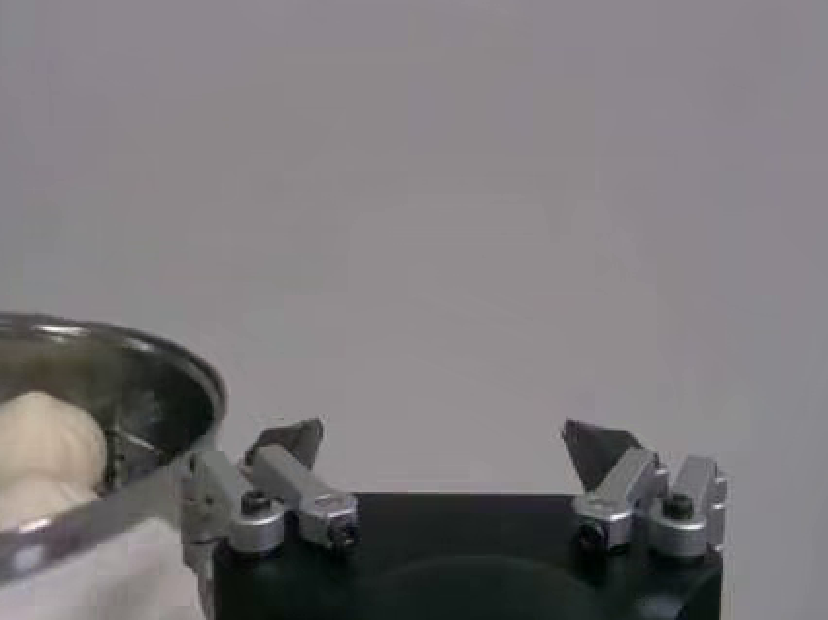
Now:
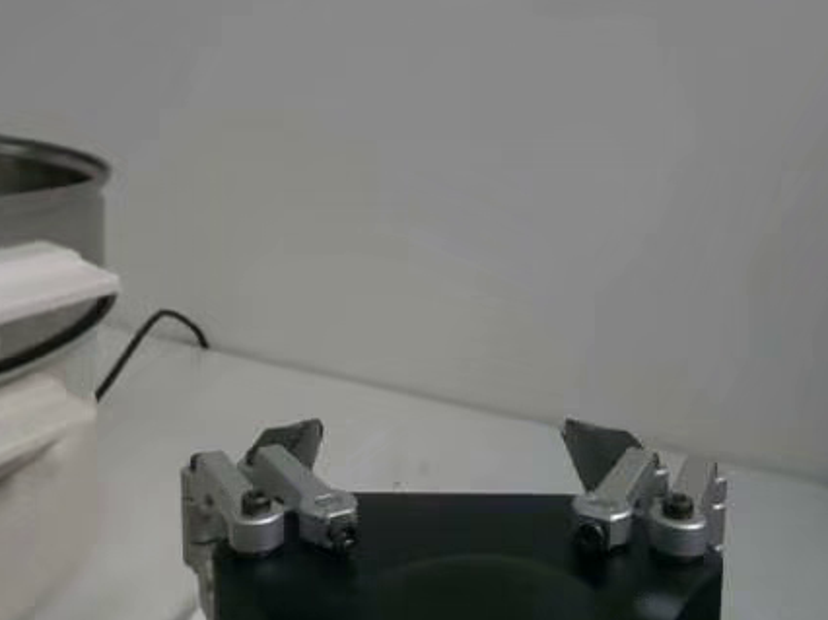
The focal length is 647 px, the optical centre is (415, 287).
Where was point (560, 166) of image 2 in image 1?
[701, 359]
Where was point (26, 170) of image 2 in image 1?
[152, 361]
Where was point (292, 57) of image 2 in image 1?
[414, 227]
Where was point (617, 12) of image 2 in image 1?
[770, 201]
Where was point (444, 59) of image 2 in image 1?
[572, 239]
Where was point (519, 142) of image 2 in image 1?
[654, 331]
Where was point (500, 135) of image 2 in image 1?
[632, 321]
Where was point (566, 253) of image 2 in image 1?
[707, 455]
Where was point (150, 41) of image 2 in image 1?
[277, 204]
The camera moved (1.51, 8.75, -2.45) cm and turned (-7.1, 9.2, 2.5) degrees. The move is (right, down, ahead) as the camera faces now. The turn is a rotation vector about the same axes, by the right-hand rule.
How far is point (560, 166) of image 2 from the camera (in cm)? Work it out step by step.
Same point in image 1: (701, 359)
Lens distortion: small
Without the rotation = (701, 359) rotated by (7.1, -9.2, -2.5) degrees = (584, 267)
Shift in y = 267 − 166 = 101 px
Pixels from centre = 267 − 287 = -20 px
Depth = (focal length × move down − pixels from centre × move ahead) ÷ shift = (647 × 8.75 − (-20) × (-2.45)) ÷ 101 = (5661.25 − 49) ÷ 101 = 5612.25 ÷ 101 = 55.6 cm
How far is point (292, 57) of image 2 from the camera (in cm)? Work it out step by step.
Same point in image 1: (414, 227)
Lens distortion: small
Without the rotation = (414, 227) rotated by (7.1, -9.2, -2.5) degrees = (304, 146)
Shift in y = 146 − 57 = 89 px
Pixels from centre = 146 − 287 = -141 px
Depth = (focal length × move down − pixels from centre × move ahead) ÷ shift = (647 × 8.75 − (-141) × (-2.45)) ÷ 89 = (5661.25 − 345.45) ÷ 89 = 5315.8 ÷ 89 = 59.7 cm
